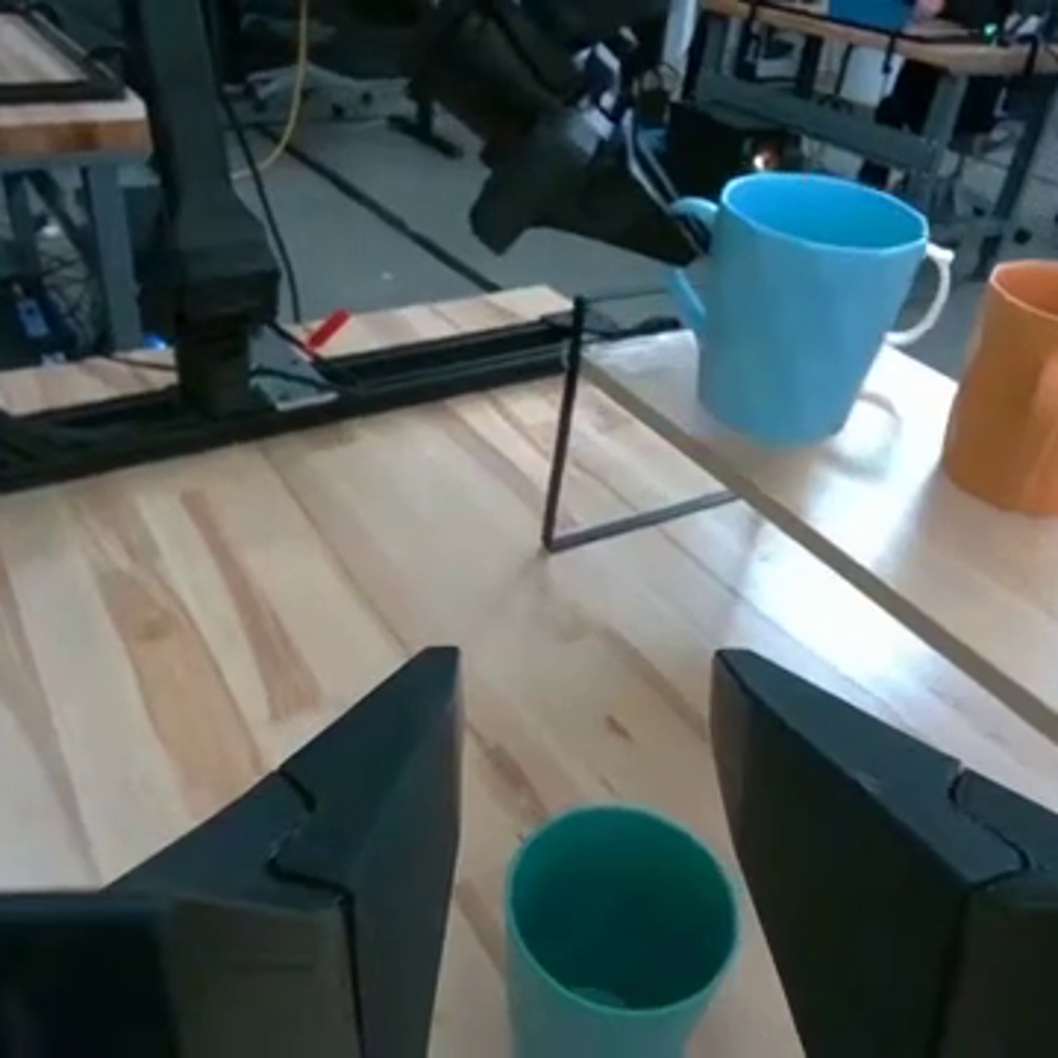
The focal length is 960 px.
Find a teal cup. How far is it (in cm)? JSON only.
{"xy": [621, 894], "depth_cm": 35.4}
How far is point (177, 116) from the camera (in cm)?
60.6
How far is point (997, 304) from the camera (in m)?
0.419
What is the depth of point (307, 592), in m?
0.583
